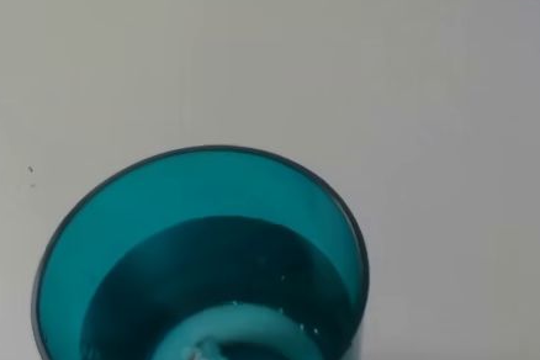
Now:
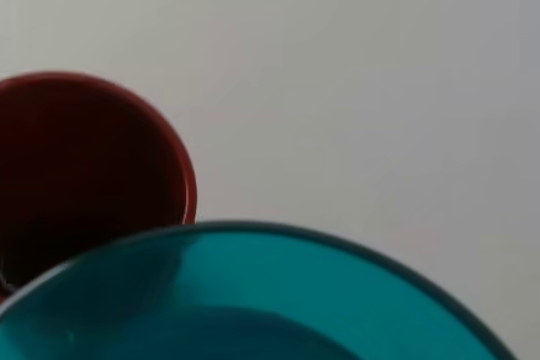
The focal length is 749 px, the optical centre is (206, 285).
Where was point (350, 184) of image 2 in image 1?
out of view
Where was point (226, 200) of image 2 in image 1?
out of view
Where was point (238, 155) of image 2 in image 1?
out of view
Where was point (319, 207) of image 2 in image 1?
out of view
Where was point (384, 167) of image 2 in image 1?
out of view
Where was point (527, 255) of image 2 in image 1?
out of view
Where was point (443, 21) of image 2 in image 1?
out of view
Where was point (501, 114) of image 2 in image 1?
out of view
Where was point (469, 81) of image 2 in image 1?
out of view
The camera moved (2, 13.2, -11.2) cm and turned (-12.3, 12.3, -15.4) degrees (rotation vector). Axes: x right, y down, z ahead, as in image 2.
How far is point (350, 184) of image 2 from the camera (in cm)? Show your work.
Same point in image 1: out of view, so can't triangulate
Depth by eye ≈ 34.7 cm
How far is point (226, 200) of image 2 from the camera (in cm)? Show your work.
Same point in image 1: out of view, so can't triangulate
Depth by eye ≈ 33.5 cm
